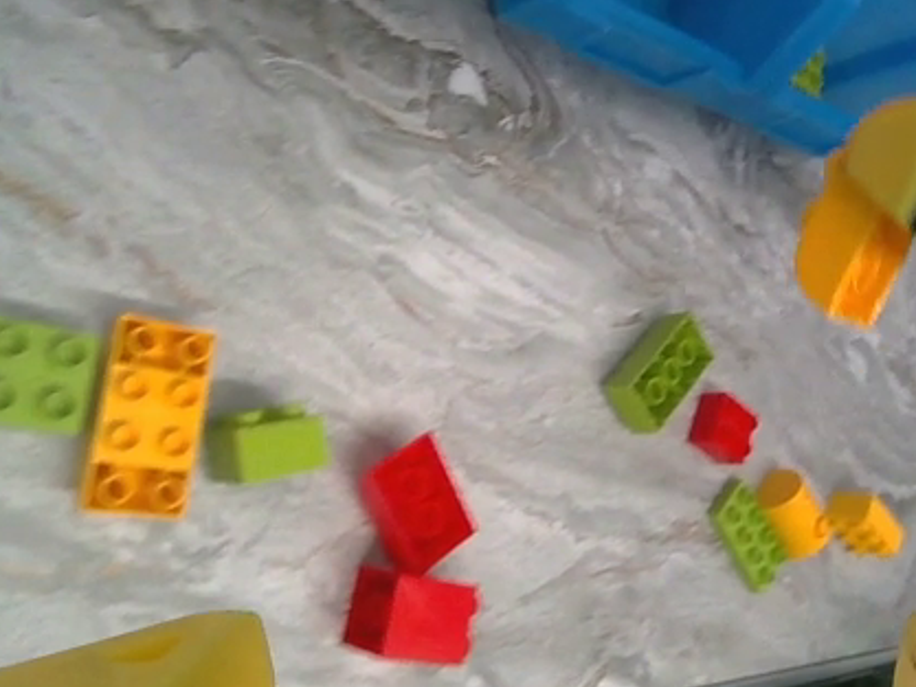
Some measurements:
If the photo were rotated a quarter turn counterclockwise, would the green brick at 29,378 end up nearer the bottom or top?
Bottom
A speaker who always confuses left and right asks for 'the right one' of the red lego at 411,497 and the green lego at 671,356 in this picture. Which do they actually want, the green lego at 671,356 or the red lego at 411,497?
The red lego
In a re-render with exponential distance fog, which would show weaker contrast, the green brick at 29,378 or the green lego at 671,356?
The green lego
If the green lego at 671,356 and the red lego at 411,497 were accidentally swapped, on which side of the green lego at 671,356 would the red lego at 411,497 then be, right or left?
Right
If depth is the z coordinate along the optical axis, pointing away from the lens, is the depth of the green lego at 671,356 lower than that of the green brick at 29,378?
No
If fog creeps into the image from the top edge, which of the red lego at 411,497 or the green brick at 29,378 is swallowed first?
The green brick
